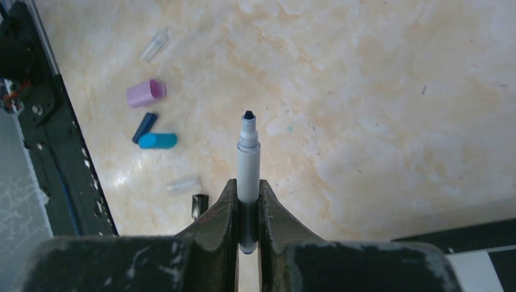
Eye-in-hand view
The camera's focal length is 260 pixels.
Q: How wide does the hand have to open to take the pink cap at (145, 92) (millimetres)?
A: About 23 millimetres across.
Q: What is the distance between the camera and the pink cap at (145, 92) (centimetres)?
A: It's about 28.2 centimetres away.
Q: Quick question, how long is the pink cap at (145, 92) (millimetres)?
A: 45 millimetres.
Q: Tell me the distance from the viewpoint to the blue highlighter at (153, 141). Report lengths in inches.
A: It's about 10.3 inches away.
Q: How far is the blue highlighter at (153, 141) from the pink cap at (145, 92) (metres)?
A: About 0.059 metres apart.
